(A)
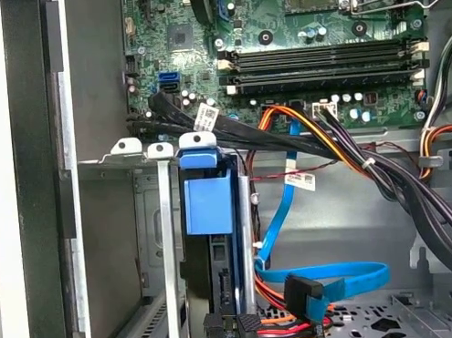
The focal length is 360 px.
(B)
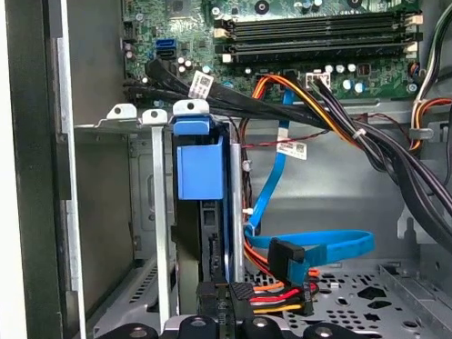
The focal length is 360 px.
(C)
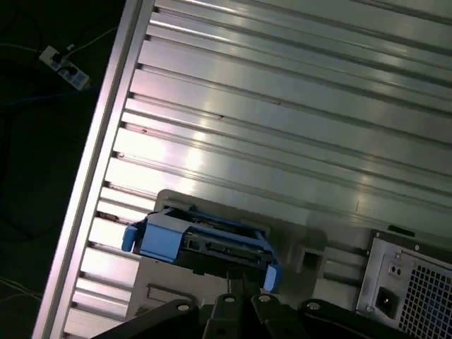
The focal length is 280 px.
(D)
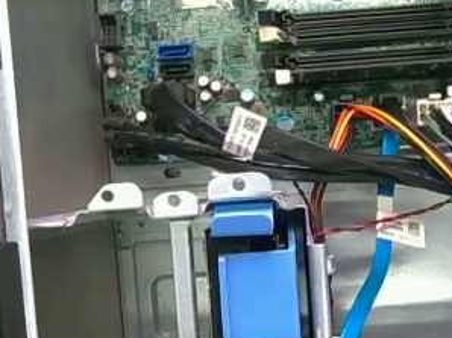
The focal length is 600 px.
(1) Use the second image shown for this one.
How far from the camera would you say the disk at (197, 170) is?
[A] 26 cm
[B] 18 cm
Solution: B
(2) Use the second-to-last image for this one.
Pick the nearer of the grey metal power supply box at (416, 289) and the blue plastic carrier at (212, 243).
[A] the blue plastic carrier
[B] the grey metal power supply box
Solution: A
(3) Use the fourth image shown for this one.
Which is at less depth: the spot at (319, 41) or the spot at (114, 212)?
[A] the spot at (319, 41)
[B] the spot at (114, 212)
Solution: B
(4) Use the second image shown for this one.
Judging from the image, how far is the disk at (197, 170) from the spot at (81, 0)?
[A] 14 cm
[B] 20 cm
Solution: A
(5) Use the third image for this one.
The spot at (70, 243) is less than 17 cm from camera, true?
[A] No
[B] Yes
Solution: A
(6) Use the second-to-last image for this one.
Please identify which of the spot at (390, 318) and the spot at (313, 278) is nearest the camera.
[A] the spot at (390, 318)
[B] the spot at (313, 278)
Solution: A
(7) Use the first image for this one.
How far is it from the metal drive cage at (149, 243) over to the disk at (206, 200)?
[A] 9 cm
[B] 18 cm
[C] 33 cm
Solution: B
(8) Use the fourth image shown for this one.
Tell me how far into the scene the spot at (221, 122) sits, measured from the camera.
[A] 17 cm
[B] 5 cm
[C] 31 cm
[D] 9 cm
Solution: C
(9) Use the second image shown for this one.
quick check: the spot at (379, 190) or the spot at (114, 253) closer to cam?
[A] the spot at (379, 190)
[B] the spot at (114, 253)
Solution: B
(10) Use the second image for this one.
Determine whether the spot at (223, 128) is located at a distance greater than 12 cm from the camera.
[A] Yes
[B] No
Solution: A
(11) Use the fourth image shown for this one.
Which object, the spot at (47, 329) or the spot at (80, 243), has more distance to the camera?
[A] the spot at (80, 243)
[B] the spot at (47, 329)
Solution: A
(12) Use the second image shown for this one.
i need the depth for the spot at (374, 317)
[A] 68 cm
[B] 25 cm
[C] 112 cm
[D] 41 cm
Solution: B
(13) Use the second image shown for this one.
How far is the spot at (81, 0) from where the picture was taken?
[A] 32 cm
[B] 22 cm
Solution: B
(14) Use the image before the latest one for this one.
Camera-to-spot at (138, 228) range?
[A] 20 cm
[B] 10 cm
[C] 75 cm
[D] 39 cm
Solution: A
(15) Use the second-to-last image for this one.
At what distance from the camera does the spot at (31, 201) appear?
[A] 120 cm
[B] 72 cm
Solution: A
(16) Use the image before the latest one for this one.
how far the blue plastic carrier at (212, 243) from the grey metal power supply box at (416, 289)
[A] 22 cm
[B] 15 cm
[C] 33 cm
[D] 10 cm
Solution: A
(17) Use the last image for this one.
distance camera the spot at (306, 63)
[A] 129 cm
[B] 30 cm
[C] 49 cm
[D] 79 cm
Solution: B
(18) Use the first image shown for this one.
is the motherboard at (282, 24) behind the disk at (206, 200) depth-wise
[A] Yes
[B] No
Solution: A
